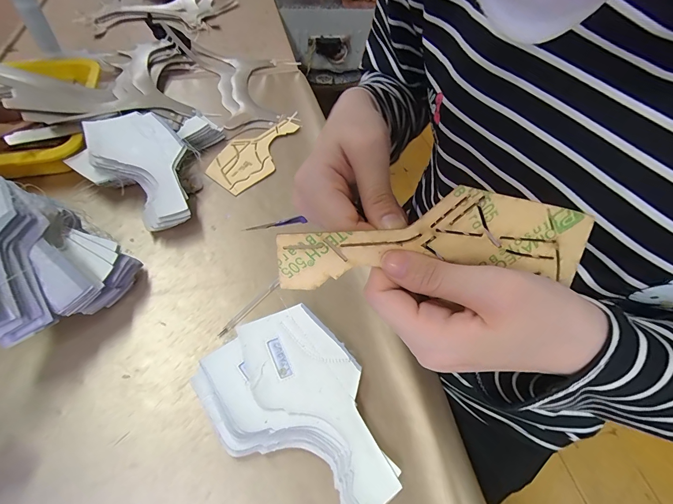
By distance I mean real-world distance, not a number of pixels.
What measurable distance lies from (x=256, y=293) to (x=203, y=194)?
6.50 inches

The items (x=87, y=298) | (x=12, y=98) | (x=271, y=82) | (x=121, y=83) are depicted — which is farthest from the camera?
(x=271, y=82)

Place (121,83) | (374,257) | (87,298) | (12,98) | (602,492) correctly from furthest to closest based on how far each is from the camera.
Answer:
(602,492) > (121,83) > (12,98) > (87,298) > (374,257)

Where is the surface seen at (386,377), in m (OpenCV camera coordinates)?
(0.046, 0.117, 0.310)

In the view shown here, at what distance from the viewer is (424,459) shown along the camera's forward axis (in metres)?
0.271

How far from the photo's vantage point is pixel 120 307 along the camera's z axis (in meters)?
0.329

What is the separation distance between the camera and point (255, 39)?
70.1 cm

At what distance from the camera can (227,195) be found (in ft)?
1.404

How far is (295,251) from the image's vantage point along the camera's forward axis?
0.562ft

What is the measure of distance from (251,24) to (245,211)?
591mm

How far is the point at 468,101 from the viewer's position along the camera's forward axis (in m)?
0.241

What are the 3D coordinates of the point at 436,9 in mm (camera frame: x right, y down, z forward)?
(73, -177, 243)

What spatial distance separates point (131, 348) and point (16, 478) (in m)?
0.109

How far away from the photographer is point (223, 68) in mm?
621

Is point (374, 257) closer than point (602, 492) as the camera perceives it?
Yes

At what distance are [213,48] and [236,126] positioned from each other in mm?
313

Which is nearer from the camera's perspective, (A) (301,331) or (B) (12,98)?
(A) (301,331)

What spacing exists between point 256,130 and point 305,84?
0.550 ft

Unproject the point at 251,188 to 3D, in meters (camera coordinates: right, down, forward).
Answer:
(-0.112, -0.084, 0.438)

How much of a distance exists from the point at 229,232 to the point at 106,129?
20.6 centimetres

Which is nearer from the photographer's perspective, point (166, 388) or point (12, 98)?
point (166, 388)

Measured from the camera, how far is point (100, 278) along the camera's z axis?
29.9 cm

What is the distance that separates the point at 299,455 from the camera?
266mm
